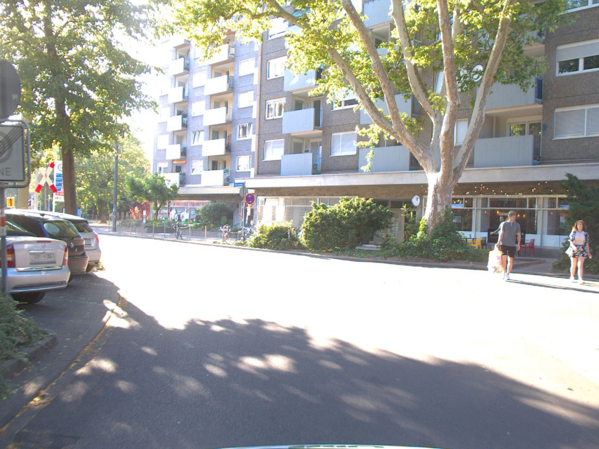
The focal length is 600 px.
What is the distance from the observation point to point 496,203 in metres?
29.9

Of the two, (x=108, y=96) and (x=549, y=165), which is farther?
(x=549, y=165)

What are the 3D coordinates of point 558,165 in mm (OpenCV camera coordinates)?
(11311, -2445, 26290)

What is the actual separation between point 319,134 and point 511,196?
1487cm

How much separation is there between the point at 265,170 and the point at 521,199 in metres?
17.6

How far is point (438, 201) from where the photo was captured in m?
23.3

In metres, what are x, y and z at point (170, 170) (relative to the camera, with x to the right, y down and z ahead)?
(-13.58, -5.38, 63.60)

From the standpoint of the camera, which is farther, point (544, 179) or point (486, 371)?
point (544, 179)

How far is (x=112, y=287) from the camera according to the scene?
12.9m

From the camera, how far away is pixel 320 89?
27802 mm

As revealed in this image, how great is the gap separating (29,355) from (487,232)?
27.3 m

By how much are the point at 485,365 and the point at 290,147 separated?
1401 inches

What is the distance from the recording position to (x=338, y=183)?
36.0m

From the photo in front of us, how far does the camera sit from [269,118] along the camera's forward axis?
4345cm

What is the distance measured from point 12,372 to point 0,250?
3.38 metres

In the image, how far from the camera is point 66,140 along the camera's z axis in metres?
15.8

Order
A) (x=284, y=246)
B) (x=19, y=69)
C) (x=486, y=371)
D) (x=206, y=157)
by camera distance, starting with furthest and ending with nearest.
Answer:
(x=206, y=157) → (x=284, y=246) → (x=19, y=69) → (x=486, y=371)

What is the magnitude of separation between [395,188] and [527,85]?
12.7 metres

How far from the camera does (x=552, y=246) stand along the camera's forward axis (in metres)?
27.9

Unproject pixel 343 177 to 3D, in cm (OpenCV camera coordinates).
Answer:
(259, -265, 3578)

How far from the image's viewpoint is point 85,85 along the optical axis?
17.3m

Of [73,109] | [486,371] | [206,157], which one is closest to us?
[486,371]
